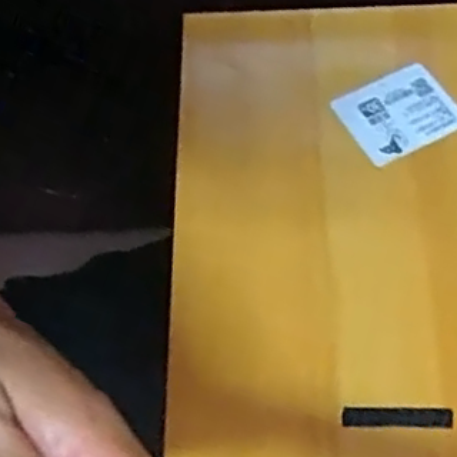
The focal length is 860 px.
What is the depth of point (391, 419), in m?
0.370
